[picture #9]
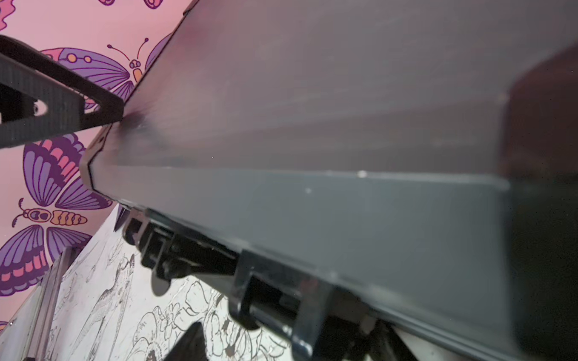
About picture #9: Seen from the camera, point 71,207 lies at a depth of 52.6 cm.
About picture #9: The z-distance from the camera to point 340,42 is 7.0 cm.
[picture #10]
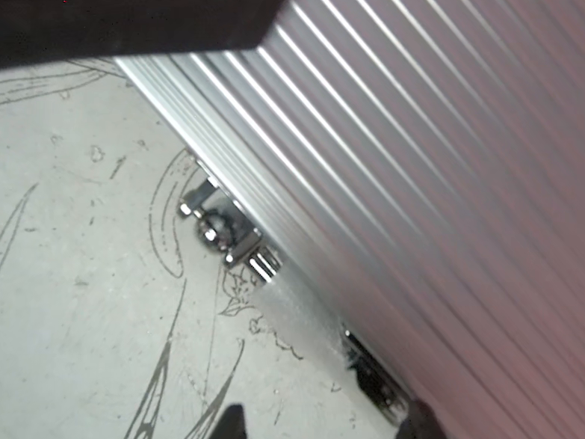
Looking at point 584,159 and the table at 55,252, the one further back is the table at 55,252.
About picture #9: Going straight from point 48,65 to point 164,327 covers 19.3 cm.
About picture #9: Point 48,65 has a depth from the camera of 18.5 cm.
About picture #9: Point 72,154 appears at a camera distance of 49.5 cm.
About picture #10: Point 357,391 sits 17.1 cm from the camera.
